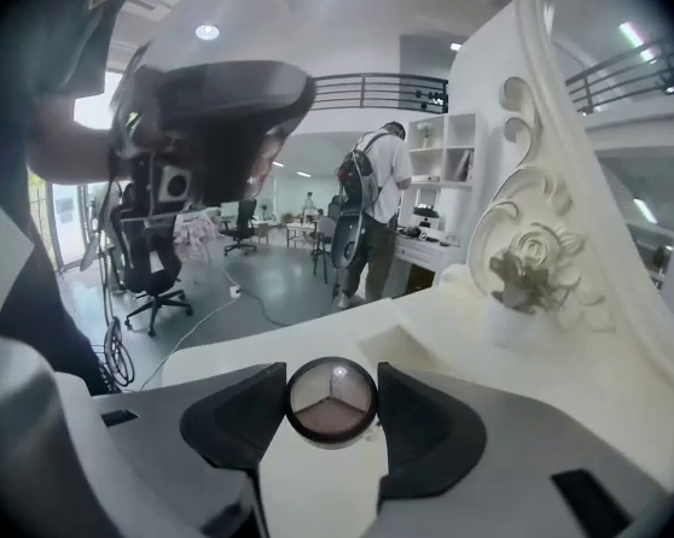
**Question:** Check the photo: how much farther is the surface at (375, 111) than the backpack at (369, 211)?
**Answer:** 1.43 m.

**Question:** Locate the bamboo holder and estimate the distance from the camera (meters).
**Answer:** Not visible.

